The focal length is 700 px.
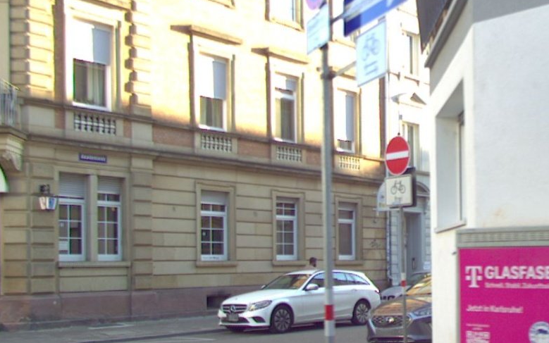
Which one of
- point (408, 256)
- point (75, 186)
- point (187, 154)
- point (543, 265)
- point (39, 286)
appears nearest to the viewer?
point (543, 265)

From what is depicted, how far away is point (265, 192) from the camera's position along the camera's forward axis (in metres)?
22.3

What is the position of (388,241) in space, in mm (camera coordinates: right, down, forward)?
(4285, 2522, 25993)

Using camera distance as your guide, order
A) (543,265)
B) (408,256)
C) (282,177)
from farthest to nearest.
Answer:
(408,256), (282,177), (543,265)

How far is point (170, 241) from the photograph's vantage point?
65.1ft

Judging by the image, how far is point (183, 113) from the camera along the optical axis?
2060 cm

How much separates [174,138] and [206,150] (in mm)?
1064

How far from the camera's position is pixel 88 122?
18559 millimetres

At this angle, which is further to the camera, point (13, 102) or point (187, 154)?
point (187, 154)

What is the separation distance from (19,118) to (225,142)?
586cm

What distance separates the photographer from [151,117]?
65.0ft

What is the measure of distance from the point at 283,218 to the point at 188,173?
3.93 m

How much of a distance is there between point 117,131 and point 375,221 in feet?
34.5

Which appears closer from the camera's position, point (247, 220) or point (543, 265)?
point (543, 265)

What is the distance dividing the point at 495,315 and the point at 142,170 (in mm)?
15225

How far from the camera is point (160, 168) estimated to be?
19.9m

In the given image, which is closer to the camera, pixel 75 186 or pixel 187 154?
pixel 75 186

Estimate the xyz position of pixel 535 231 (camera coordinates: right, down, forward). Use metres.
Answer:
(1.90, 0.41, 4.93)

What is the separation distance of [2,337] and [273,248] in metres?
8.56

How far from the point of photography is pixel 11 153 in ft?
56.1

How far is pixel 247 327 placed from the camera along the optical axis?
15.8 metres

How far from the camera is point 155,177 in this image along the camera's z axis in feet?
64.9

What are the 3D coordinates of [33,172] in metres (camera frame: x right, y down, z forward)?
(-5.55, 0.09, 17.49)
